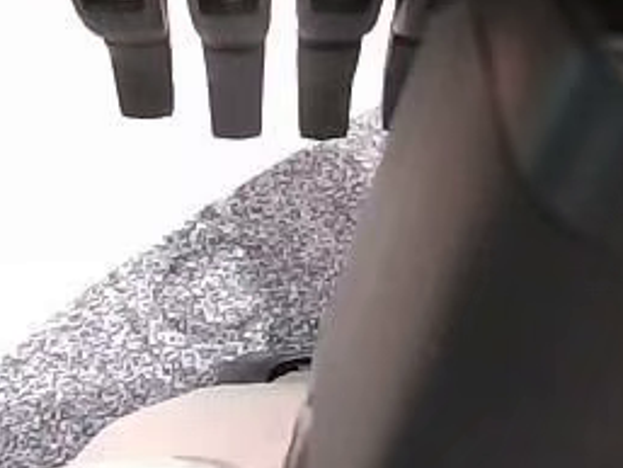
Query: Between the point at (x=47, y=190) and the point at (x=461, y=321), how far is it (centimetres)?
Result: approximately 48.0cm
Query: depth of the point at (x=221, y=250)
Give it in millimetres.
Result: approximately 494mm
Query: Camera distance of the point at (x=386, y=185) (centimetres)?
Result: approximately 7.3cm
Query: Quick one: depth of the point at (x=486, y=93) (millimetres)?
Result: approximately 57mm
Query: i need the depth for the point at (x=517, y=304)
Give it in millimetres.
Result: approximately 63mm
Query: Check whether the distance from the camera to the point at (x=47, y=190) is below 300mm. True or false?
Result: false
